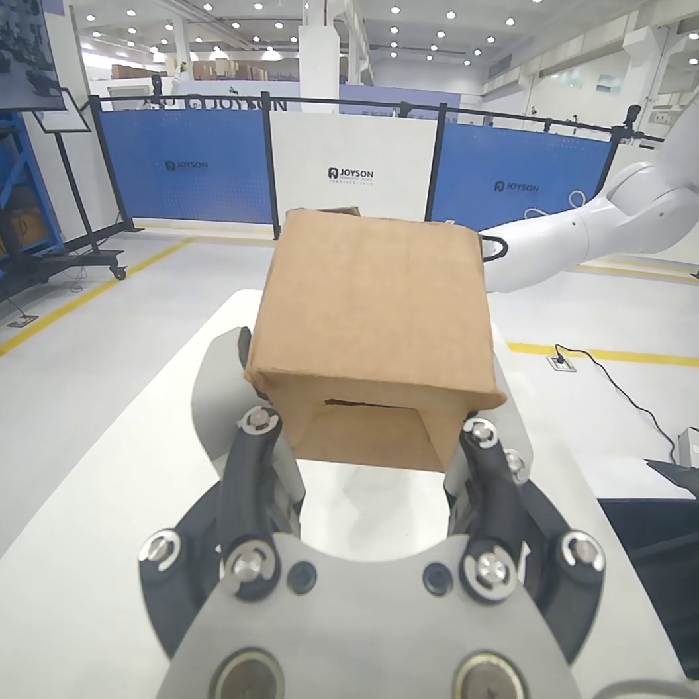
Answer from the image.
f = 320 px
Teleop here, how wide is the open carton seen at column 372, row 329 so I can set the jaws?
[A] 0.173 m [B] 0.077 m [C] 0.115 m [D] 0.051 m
[B] 0.077 m
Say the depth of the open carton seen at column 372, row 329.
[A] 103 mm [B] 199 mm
[A] 103 mm
